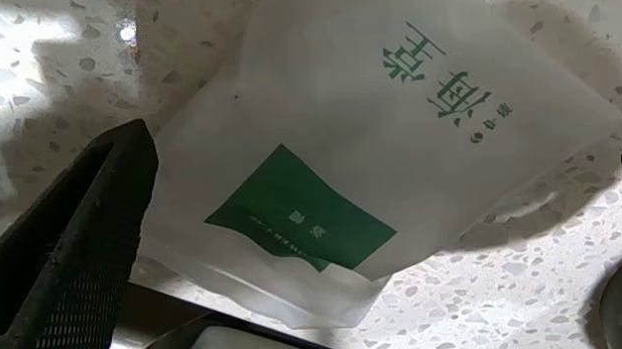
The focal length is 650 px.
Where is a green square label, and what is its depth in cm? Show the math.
Location: (303, 213)
Edges: (242, 182), (354, 268)
Size in the image = sqrt((354 - 242)^2 + (268 - 182)^2) = 141 px
Real size ≈ 3.1 cm
Depth = focal length * real size / size in the image = 650 * 3.1 / 141 = 14.3 cm
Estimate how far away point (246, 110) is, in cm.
12.1
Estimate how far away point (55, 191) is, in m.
0.099
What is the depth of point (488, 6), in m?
0.109
